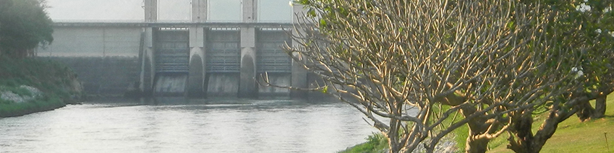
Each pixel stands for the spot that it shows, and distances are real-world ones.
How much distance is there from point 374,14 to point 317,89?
3.16m

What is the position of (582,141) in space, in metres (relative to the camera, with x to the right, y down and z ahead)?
(8.34, 1.97, 34.36)

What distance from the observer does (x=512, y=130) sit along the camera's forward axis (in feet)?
92.9

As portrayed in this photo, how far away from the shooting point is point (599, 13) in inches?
904

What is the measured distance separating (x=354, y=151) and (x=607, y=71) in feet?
61.0

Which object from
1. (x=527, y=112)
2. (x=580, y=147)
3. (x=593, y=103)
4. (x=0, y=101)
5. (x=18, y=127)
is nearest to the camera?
(x=527, y=112)

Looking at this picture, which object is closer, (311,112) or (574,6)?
(574,6)

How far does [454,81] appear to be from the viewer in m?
21.5

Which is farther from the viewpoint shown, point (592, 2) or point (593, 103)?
point (593, 103)

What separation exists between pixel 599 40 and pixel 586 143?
10998 mm

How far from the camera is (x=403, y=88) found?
19.5 meters

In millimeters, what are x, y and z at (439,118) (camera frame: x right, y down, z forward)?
(2394, 766, 20725)

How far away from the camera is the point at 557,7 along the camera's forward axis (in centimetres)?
2231

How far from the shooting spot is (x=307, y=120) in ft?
233

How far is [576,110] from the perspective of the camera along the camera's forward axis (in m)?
31.1

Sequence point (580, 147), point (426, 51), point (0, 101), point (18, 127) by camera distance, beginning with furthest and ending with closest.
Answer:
point (0, 101) → point (18, 127) → point (580, 147) → point (426, 51)

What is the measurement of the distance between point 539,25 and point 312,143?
34485 millimetres

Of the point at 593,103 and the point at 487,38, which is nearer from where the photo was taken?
the point at 487,38

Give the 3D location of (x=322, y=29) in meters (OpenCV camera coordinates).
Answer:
(0.31, -0.93, 22.73)

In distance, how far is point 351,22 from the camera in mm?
21891

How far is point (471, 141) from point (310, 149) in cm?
2923

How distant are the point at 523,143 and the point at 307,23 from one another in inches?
291

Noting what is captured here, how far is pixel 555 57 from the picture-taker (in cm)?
2248
